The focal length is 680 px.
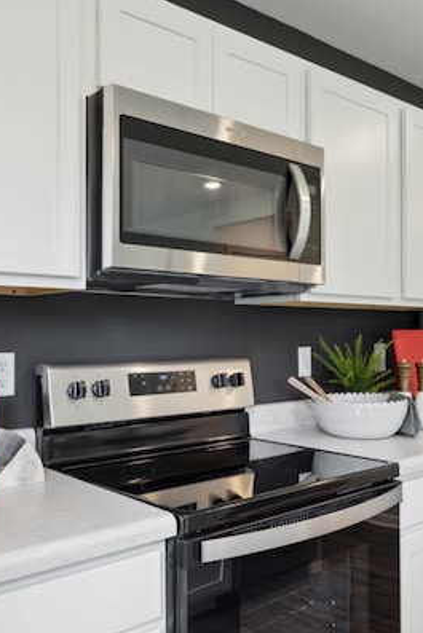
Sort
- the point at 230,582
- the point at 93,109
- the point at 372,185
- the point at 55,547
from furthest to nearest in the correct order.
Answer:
the point at 372,185
the point at 93,109
the point at 230,582
the point at 55,547

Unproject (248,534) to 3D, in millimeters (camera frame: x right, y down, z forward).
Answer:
(74, 450, 1375)

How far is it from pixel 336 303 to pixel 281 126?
61 centimetres

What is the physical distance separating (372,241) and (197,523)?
4.69 feet

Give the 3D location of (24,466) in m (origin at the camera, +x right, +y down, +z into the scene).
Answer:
(-0.44, 0.35, 1.56)

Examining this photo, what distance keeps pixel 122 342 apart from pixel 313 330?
96 cm

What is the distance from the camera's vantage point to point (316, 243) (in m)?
2.03

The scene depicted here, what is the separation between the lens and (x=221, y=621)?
1340 millimetres

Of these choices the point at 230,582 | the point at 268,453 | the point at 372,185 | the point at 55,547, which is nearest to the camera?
the point at 55,547

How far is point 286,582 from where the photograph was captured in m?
1.49

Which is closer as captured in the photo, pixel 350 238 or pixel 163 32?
pixel 163 32

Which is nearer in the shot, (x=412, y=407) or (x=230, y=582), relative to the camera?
(x=230, y=582)

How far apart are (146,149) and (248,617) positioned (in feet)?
3.56

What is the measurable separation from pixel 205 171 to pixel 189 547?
95 cm

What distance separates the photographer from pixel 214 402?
218 centimetres

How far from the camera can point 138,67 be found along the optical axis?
173cm

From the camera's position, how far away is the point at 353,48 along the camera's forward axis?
288cm

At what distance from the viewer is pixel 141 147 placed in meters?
1.64

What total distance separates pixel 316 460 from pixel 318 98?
3.72ft

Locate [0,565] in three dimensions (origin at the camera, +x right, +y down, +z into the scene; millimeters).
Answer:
(-334, 396, 1045)

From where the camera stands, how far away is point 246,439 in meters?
2.25

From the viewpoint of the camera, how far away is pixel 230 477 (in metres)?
1.70

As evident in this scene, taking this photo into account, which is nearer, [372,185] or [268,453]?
[268,453]
